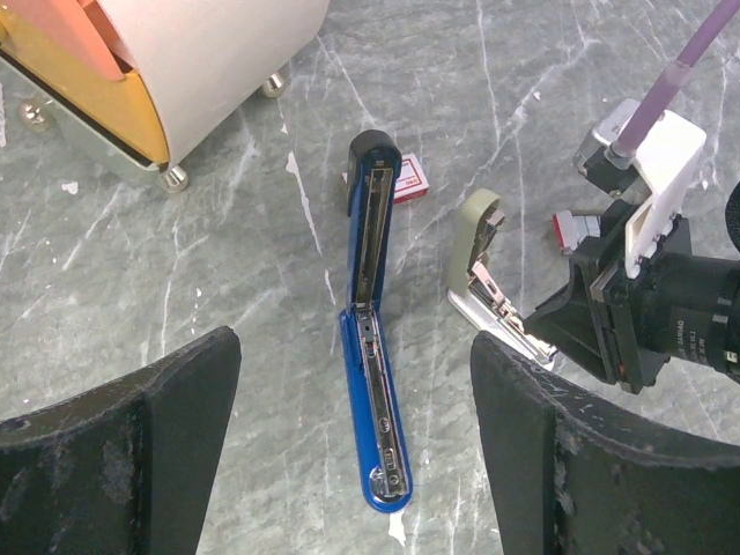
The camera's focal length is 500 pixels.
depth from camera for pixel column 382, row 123 46.6 cm.
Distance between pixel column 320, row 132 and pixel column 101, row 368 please 26.5 cm.
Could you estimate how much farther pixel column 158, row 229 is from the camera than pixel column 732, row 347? 16.5 cm.
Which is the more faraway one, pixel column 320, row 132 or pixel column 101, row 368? Pixel column 320, row 132.
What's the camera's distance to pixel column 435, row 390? 39.6 cm.
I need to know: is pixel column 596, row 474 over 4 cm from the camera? Yes.
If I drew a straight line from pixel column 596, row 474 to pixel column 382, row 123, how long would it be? 43.5 cm.
